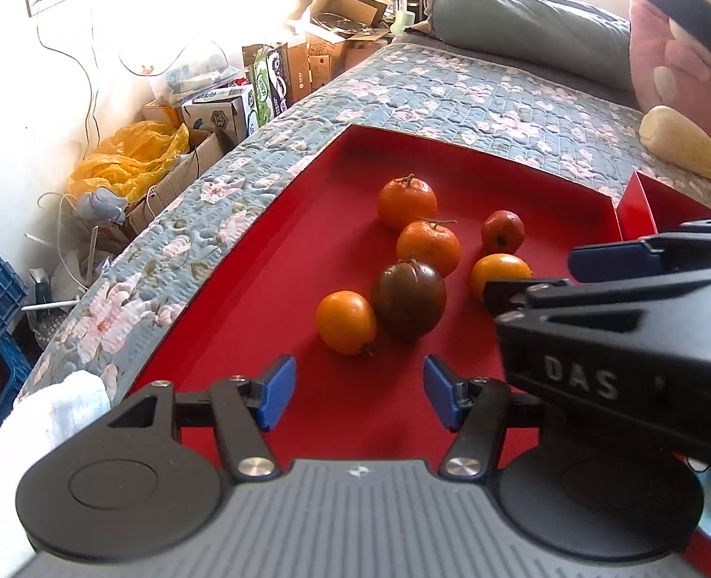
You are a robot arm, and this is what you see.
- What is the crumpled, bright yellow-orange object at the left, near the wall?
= A plastic bag.
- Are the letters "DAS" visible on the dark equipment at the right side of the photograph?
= Yes, they are visible.
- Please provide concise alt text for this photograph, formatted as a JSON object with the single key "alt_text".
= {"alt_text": "A robotic gripper above a red tray holding several small round fruits, set on a floral-patterned cover."}
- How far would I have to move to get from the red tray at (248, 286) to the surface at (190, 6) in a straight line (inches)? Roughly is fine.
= 55
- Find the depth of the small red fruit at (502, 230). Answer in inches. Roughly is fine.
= 8
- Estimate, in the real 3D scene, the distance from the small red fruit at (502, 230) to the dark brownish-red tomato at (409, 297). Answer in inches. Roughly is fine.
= 4
